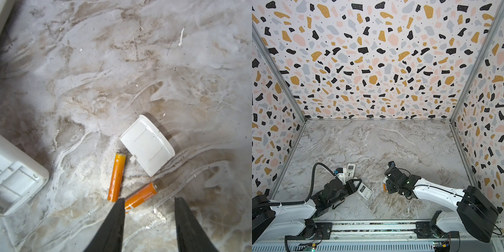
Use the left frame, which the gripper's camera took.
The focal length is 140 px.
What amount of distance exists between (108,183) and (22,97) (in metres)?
0.137

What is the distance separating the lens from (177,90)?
135 millimetres

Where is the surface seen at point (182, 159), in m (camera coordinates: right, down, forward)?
(0.055, 0.031, 0.130)

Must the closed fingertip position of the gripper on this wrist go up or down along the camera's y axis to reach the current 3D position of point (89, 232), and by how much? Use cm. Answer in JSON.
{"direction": "down", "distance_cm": 5.2}

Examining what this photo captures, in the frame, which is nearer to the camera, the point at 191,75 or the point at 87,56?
the point at 191,75

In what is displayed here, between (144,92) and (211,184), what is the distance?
106 millimetres

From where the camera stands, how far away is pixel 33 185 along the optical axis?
15.6 cm

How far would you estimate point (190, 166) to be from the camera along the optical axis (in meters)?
0.127

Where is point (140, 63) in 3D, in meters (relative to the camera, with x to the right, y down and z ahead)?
(0.016, -0.062, 0.148)

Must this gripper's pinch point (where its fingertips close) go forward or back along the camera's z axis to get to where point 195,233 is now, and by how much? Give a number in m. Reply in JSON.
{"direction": "back", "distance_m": 0.033}

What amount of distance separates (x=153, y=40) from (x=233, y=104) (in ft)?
0.331

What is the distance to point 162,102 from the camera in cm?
13.9

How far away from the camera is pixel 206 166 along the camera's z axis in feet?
0.403

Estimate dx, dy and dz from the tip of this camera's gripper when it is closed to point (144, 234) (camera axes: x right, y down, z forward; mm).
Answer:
(3, 48, 43)

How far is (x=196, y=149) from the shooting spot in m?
0.126

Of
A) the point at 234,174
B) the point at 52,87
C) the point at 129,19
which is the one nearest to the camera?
the point at 234,174

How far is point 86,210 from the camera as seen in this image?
155 mm

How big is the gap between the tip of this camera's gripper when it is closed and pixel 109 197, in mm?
58

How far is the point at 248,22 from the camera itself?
0.118 meters

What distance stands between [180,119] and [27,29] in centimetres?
20.6

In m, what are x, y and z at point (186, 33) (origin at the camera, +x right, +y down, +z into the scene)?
(0.063, -0.089, 0.135)

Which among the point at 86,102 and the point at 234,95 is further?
the point at 86,102

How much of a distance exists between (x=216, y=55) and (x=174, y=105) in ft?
0.204

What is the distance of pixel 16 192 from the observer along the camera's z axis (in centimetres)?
15.7

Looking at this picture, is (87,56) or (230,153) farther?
(87,56)

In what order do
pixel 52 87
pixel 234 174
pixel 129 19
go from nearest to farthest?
pixel 234 174 → pixel 129 19 → pixel 52 87
